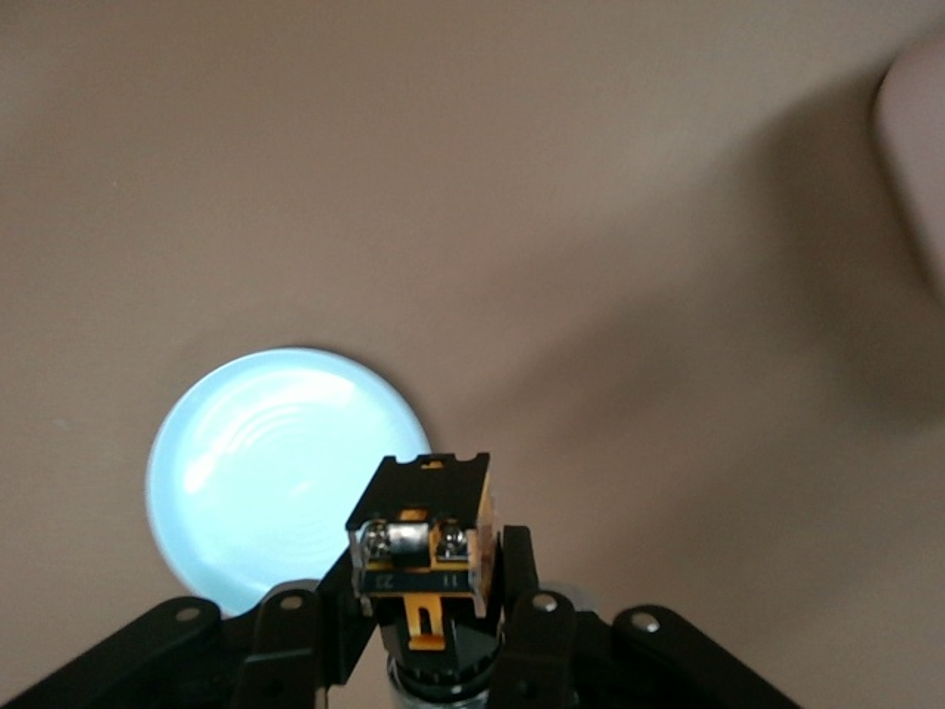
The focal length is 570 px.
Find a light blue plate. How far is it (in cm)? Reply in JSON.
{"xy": [267, 454], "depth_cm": 38.3}
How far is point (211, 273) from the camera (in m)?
0.384
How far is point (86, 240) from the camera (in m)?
0.379
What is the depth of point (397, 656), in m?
0.122
